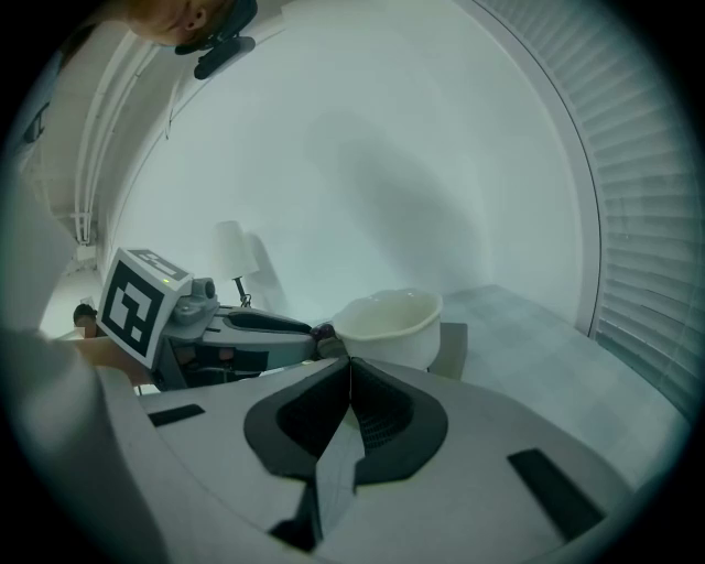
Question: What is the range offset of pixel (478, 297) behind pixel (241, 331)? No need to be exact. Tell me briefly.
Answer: By about 0.25 m.

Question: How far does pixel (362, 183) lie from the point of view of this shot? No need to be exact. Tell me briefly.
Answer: Roughly 0.41 m.

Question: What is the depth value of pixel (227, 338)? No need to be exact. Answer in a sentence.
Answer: It's about 0.10 m away.

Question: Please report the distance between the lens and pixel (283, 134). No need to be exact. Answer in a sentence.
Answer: I'd say 0.41 m.

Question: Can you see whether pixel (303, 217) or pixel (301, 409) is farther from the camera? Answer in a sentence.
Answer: My answer is pixel (303, 217).

